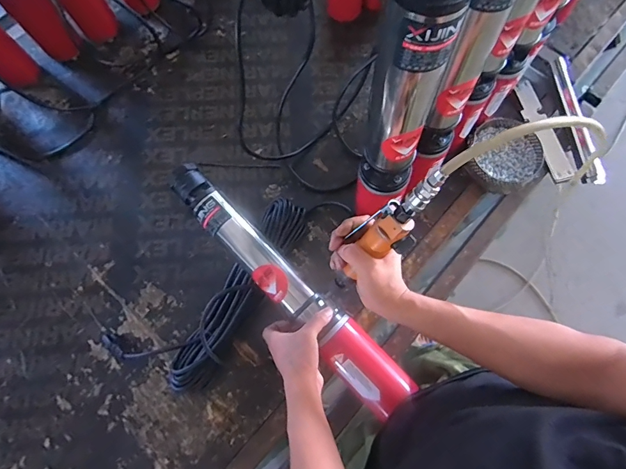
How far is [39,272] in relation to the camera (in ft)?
2.26

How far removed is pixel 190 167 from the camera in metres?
0.64

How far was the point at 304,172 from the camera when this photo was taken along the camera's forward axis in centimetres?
72.3

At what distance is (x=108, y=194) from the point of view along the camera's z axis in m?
0.73

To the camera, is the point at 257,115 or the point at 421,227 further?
the point at 257,115

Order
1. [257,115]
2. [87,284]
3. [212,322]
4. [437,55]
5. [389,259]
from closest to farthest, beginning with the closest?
[437,55], [389,259], [212,322], [87,284], [257,115]

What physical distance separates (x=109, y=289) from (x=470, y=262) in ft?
2.08

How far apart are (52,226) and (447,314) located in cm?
69.7

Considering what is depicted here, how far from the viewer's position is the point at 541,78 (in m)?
0.76

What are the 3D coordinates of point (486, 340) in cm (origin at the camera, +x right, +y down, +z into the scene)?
(20.2, 12.2, 41.4)

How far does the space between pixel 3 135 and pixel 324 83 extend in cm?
64.2

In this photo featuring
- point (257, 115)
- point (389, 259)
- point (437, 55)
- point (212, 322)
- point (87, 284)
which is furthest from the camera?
point (257, 115)

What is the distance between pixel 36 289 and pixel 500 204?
848 mm

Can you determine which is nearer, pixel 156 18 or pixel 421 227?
pixel 421 227

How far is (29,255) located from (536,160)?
94.3cm

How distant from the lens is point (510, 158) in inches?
27.48

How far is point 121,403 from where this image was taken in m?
0.62

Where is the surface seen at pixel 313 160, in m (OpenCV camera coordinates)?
(0.004, -0.145, 0.733)

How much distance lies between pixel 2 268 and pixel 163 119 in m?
0.38

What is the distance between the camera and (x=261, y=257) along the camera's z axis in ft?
1.98

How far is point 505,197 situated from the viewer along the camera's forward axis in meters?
0.69

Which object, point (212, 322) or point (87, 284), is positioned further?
point (87, 284)

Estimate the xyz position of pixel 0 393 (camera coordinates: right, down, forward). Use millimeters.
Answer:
(-491, 253, 638)
